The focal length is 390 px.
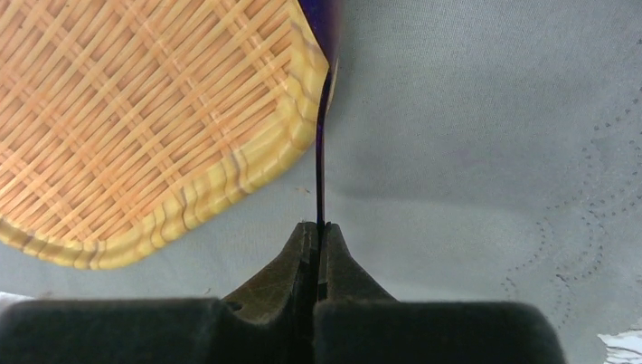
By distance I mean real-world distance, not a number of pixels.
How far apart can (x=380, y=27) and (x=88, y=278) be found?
20.0 cm

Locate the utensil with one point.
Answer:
(320, 143)

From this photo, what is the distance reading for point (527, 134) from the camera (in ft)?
0.45

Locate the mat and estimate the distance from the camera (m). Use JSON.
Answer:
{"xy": [511, 143], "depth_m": 0.141}

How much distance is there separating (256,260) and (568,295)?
0.479ft

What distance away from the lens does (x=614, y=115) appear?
0.417ft

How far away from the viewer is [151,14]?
13.4cm

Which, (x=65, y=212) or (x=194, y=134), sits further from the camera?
(x=65, y=212)

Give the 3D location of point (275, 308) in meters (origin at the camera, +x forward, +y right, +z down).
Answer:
(0.072, -0.008, 0.023)

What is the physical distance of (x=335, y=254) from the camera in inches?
4.21

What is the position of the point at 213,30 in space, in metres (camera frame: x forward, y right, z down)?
(0.129, -0.035, -0.049)

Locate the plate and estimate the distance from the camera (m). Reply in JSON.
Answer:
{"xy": [113, 80], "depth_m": 0.151}

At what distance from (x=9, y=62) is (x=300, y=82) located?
12.1 centimetres

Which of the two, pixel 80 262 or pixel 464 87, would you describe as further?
pixel 80 262

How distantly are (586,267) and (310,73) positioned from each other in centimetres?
14.1

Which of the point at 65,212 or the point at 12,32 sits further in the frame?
the point at 65,212

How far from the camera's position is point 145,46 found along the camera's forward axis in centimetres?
14.1

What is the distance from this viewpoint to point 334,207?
0.17 metres

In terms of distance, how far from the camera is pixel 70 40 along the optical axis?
0.485 ft

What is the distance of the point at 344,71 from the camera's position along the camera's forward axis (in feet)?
0.46
